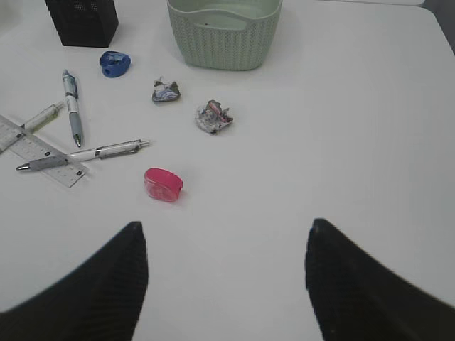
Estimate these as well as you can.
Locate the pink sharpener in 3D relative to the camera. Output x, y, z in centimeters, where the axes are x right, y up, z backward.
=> (-6.5, -2.7, -35.5)
